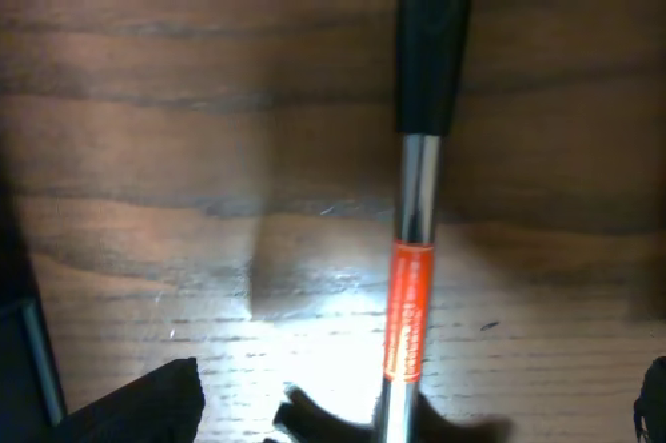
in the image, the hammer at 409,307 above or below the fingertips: Above.
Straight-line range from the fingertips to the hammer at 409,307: 2 cm.
